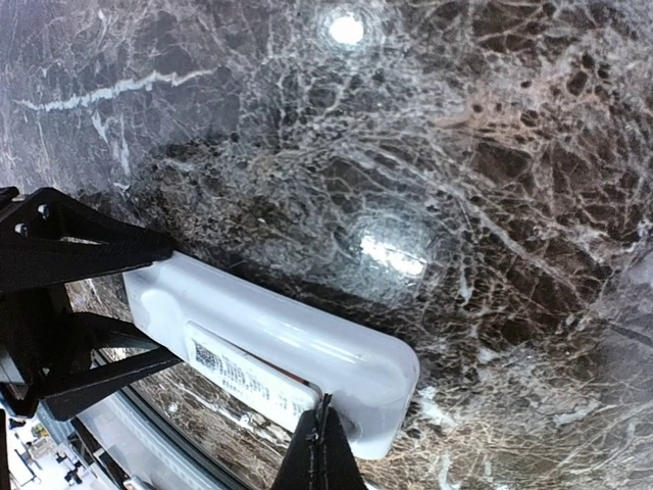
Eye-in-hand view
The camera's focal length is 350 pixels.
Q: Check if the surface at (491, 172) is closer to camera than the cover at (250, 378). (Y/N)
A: Y
